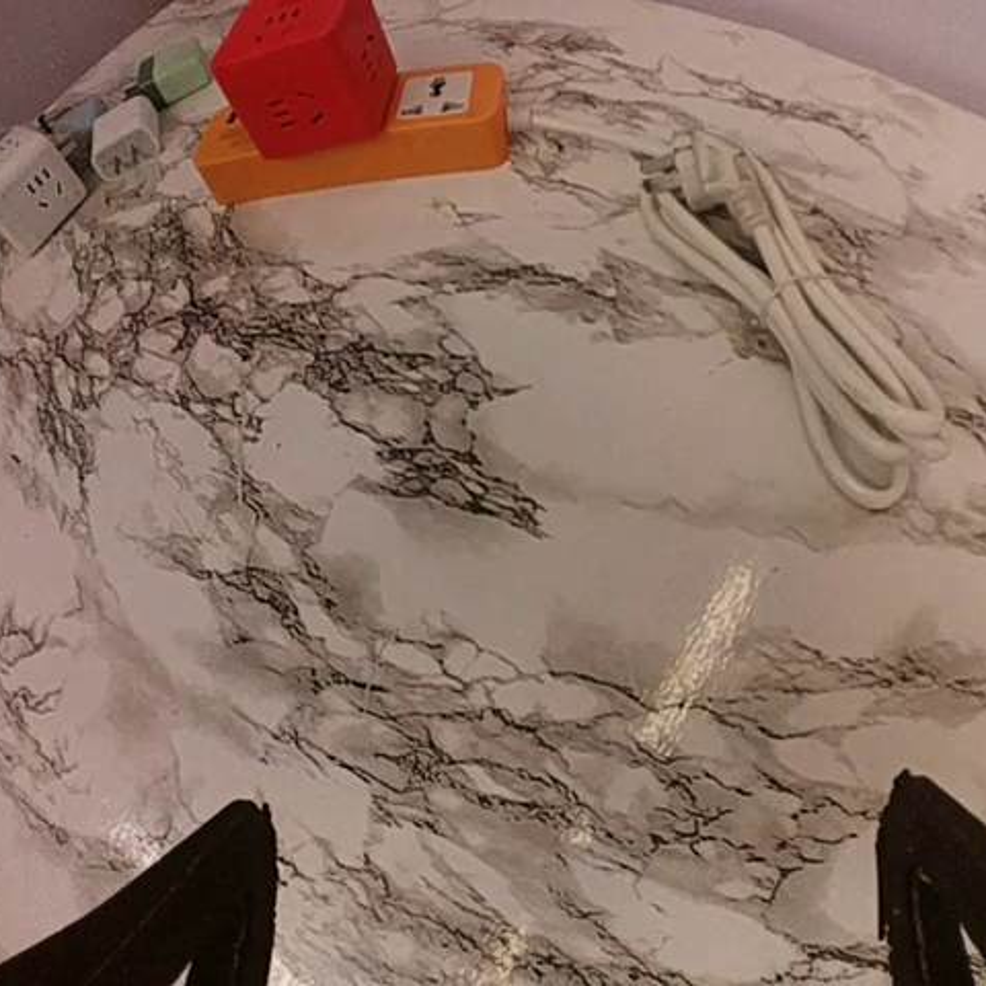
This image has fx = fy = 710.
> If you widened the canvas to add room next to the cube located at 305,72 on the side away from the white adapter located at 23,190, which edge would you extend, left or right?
Right.
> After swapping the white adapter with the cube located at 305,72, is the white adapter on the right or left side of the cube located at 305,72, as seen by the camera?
Right.
